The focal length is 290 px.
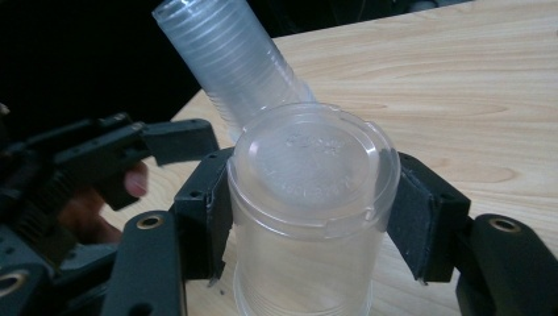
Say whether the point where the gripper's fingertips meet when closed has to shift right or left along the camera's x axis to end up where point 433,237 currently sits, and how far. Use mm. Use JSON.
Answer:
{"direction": "right", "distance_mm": 32}

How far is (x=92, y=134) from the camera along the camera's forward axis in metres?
0.164

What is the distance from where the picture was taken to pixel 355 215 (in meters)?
0.079

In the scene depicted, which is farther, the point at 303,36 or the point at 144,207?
the point at 303,36

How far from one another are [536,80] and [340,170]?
9.60 inches

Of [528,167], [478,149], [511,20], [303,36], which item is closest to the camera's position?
[528,167]

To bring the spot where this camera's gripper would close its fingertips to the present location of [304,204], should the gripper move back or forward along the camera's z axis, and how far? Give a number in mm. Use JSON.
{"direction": "back", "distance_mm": 32}

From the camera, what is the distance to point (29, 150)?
0.150m

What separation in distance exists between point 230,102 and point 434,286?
0.167 meters

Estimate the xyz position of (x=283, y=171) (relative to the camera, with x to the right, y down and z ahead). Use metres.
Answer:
(0.002, 0.004, 0.088)

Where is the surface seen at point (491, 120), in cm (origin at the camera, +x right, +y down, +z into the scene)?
(16.9, -3.0, 22.4)

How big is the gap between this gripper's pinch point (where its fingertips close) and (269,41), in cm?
10.6

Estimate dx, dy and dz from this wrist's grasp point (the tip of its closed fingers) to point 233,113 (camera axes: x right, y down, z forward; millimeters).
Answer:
(-38, -38, 76)

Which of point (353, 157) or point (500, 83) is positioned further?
point (500, 83)

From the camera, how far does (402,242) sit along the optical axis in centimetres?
8.9

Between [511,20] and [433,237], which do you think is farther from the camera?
[511,20]

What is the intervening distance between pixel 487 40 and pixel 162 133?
0.322 metres

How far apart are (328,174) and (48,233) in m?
0.134

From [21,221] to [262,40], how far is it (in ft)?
0.494

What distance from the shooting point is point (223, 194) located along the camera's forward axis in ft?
0.279

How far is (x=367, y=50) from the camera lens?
38.3cm

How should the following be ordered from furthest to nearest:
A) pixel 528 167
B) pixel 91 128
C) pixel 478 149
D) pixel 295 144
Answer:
pixel 478 149
pixel 528 167
pixel 91 128
pixel 295 144

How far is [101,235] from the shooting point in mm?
180

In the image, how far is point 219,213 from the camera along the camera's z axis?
0.081 meters

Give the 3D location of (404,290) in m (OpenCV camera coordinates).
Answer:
(0.078, 0.081, 0.175)

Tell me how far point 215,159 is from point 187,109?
48.8cm

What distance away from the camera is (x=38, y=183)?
140 millimetres
